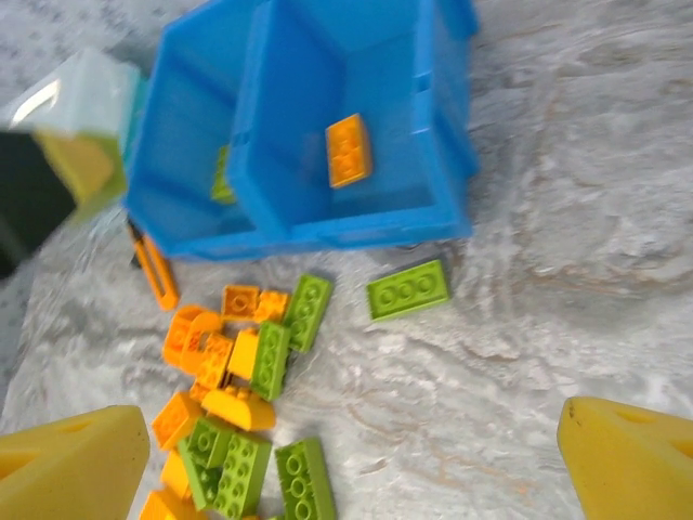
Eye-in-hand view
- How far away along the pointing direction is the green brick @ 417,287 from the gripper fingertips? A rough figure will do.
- ~8 inches
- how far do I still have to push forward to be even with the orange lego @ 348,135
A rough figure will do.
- ~13 inches
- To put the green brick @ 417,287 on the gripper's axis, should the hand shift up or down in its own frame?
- Down
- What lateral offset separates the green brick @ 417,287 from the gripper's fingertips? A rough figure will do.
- Right 2 inches
